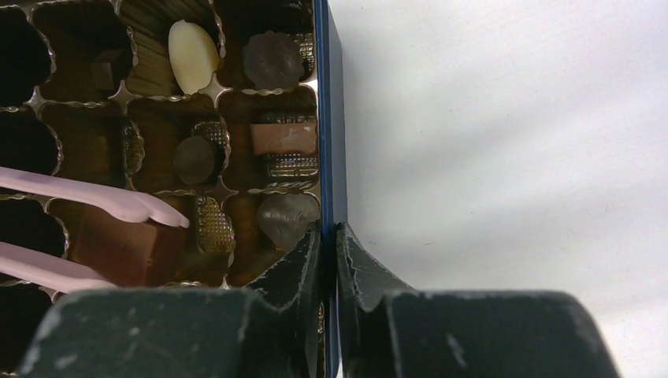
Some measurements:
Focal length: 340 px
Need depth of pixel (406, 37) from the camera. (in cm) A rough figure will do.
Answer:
Close to 18 centimetres.
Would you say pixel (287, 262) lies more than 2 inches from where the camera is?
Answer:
Yes
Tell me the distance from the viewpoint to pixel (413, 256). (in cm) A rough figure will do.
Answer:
About 19 centimetres from the camera.
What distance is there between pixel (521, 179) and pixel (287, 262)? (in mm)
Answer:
Looks like 148 millimetres.
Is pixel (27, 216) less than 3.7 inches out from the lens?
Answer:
No
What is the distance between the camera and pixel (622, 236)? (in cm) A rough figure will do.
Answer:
Roughly 18 centimetres.
